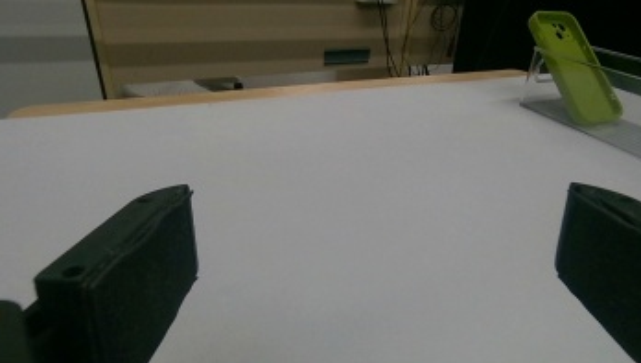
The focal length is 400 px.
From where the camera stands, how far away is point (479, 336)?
19.5 centimetres

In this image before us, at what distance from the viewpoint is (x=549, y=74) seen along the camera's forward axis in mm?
463

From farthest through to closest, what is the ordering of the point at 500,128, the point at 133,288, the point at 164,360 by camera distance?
the point at 500,128 → the point at 164,360 → the point at 133,288

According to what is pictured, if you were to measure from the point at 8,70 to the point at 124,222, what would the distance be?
1464mm

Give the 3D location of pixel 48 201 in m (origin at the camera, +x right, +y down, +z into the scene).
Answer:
(-0.182, 0.014, 0.272)

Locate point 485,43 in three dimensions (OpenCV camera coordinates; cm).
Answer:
(58.0, -48.6, 137.8)

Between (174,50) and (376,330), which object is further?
(174,50)

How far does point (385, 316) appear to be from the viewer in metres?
0.203

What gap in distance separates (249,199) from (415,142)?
182 millimetres

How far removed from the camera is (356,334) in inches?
7.60

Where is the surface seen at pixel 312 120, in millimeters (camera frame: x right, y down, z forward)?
(-8, -64, 421)

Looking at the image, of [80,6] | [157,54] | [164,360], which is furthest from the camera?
[157,54]

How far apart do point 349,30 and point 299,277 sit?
1537 millimetres

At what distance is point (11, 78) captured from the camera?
1207 mm

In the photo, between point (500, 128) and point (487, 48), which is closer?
point (500, 128)

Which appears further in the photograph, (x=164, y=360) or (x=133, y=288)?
(x=164, y=360)

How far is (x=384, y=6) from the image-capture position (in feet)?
5.257

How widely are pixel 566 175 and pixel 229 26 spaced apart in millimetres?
1317

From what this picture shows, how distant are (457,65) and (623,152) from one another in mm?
1243

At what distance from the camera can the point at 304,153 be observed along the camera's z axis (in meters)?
0.354

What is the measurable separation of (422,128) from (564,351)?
268 mm

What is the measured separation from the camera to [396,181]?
320mm

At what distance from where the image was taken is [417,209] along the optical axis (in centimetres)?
28.9
